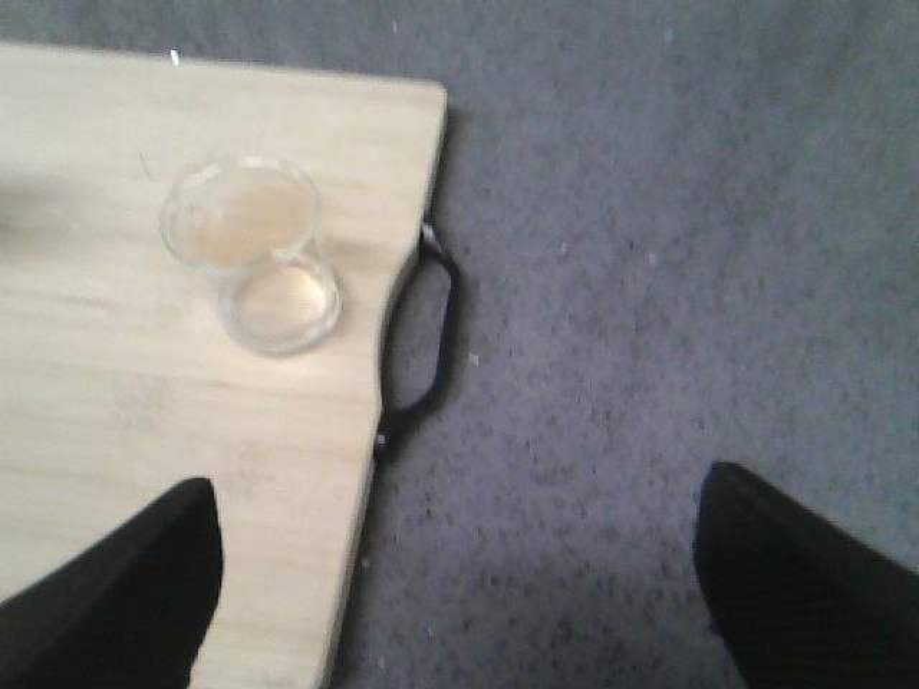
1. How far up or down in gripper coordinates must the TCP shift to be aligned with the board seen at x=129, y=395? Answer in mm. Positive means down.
39
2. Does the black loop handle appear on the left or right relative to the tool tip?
left
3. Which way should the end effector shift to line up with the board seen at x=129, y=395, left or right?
left
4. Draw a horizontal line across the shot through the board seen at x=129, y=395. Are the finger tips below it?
yes
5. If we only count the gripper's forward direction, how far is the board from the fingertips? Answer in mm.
130
